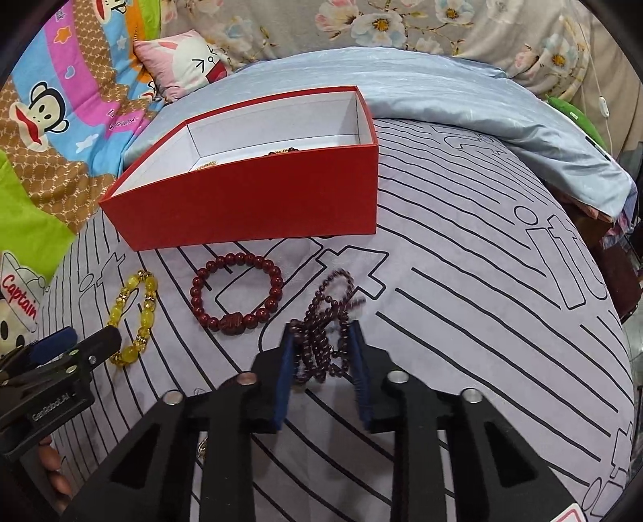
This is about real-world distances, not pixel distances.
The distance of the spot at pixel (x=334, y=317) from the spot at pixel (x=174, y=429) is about four inches.
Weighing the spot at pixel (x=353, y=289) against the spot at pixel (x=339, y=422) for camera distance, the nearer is the spot at pixel (x=339, y=422).
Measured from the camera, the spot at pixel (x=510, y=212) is six inches away.
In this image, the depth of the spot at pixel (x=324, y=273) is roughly six inches.
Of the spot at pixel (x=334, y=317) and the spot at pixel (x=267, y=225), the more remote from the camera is the spot at pixel (x=267, y=225).
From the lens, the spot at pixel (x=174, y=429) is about two inches away.
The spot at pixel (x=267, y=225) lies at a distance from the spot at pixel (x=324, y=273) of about two inches.
